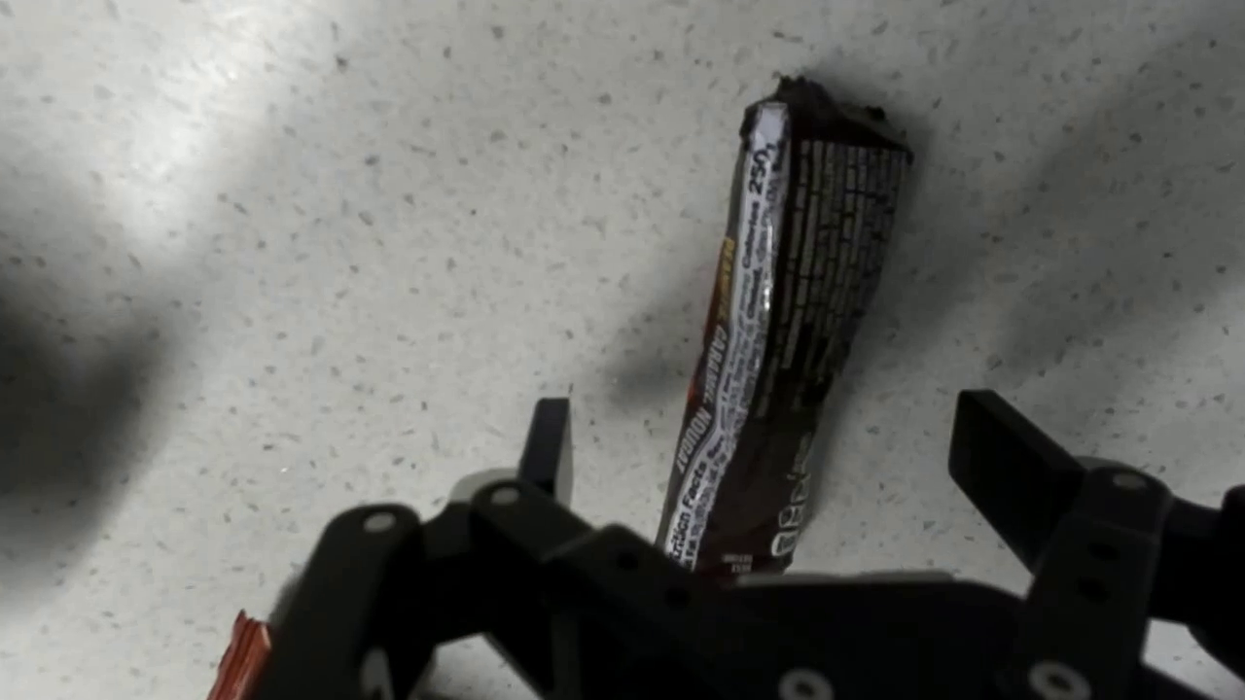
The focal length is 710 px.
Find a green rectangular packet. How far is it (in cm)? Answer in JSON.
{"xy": [792, 321], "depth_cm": 14.6}
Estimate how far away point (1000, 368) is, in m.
0.19
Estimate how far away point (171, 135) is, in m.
0.15
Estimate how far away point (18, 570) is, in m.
0.19
